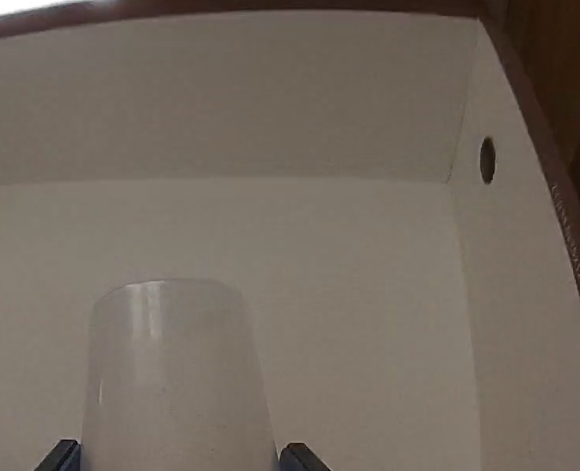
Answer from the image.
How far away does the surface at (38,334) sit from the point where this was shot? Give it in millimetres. The surface at (38,334) lies at roughly 263 millimeters from the camera.
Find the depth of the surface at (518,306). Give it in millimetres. The camera depth at the surface at (518,306) is 202 millimeters.
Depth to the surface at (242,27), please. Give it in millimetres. The distance from the camera to the surface at (242,27) is 248 millimeters.
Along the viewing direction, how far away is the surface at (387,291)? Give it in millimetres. The surface at (387,291) appears at a camera distance of 277 millimeters.
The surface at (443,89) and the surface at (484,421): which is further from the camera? For the surface at (443,89) versus the surface at (484,421), the deeper object is the surface at (443,89).
